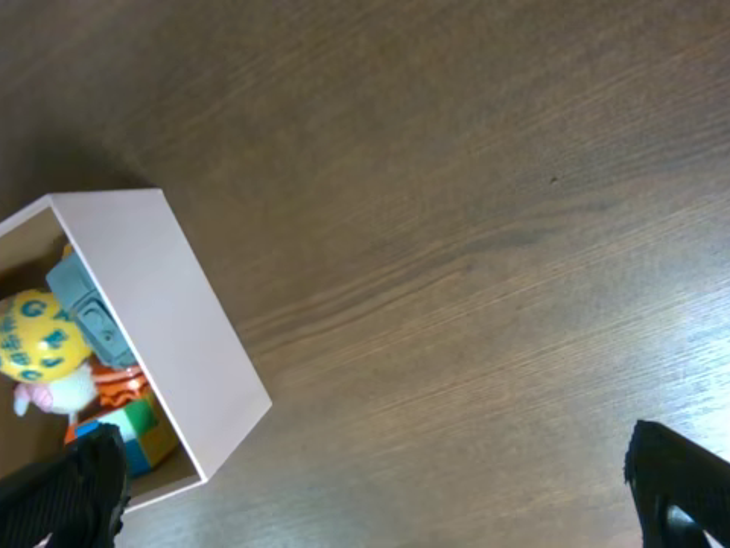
Out of the surface at (637, 25) and the surface at (44, 402), which is closer in?
=> the surface at (637, 25)
Out of the surface at (11, 124) and the surface at (417, 160), which is closer in?
=> the surface at (417, 160)
In this image, is the surface at (615, 283) over 21 centimetres away from the camera?
=> yes
Is the surface at (222, 207) more than 20 centimetres from where the picture was taken?
=> yes
Find the depth of the surface at (561, 448). Use cm.
=> 34.6 centimetres
